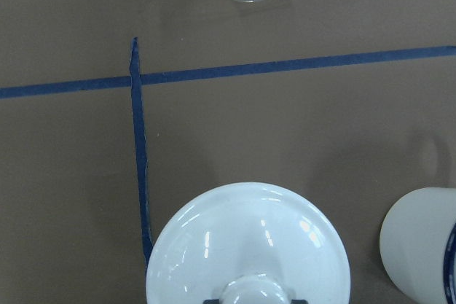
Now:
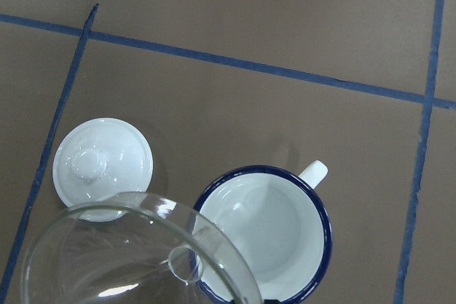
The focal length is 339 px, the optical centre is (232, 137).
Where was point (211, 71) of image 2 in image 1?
[312, 80]
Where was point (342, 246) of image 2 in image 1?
out of view
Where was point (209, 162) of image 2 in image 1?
[351, 189]
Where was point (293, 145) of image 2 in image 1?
[436, 136]
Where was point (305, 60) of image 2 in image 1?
[412, 35]
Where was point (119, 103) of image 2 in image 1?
[216, 154]
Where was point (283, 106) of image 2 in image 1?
[408, 94]
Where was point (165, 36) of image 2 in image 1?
[240, 54]
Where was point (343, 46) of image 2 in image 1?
[446, 6]
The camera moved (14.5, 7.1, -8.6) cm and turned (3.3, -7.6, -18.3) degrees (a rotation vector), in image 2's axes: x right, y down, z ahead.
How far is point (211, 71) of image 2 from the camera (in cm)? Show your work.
In image 1: (312, 80)
Lens distortion: small
Without the rotation = (312, 80) rotated by (-3.3, 7.6, 18.3) degrees = (371, 134)
Parallax in x = 371 − 211 = 160 px
Pixels from centre = 371 − 232 = 139 px
Depth = (focal length × move right − pixels from centre × move ahead) ÷ parallax = (339 × 14.5 − 139 × (-8.6)) ÷ 160 = (4915.5 − (-1195.4)) ÷ 160 = 6110.9 ÷ 160 = 38.2 cm
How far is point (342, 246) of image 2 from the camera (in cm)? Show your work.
In image 1: out of view, so can't triangulate
Estimated depth ≈ 34.3 cm
